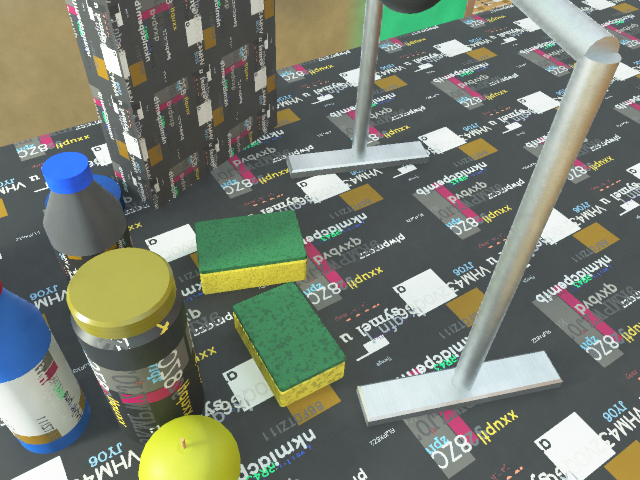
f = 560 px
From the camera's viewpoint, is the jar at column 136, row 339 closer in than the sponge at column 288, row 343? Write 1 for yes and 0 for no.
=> 1
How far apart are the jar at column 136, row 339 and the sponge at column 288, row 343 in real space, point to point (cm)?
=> 14.5
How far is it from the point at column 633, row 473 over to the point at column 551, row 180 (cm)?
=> 25.7
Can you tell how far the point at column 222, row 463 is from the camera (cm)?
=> 34.5
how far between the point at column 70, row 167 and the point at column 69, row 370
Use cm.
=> 13.8
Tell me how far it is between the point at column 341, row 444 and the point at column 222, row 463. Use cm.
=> 9.9
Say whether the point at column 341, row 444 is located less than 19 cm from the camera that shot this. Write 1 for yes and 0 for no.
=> 0
